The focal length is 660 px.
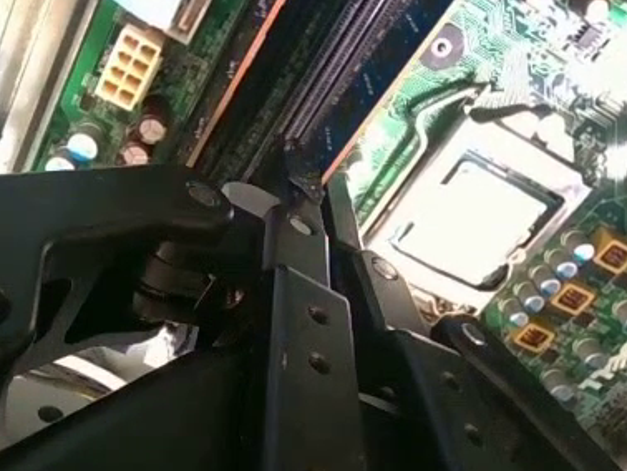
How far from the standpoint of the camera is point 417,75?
171mm

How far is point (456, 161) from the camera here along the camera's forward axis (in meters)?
0.183

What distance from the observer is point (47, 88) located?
6.93 inches

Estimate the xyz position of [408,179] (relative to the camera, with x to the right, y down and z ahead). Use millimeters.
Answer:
(26, -16, 185)

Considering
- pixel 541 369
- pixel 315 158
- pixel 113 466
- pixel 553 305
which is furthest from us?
pixel 541 369

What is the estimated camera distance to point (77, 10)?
166 millimetres

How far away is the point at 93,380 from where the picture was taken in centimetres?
22.5

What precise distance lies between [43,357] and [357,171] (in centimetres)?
11.2

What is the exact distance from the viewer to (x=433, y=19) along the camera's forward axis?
152 mm

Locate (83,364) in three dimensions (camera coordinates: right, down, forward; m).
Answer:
(-0.080, 0.045, 0.224)

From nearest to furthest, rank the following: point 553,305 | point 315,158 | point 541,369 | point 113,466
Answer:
point 113,466, point 315,158, point 553,305, point 541,369

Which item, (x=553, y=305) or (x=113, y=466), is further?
(x=553, y=305)

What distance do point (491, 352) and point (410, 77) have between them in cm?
8.2

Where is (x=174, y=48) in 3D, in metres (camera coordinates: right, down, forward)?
(-0.034, -0.046, 0.159)

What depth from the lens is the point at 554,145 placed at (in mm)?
184

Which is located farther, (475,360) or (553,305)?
(553,305)

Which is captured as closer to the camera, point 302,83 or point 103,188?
point 103,188

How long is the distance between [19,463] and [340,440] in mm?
33

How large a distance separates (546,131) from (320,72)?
0.066m

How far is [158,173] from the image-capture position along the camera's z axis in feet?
0.365

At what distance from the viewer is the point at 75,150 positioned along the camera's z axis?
0.168 m

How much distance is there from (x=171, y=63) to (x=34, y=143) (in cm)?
5.3
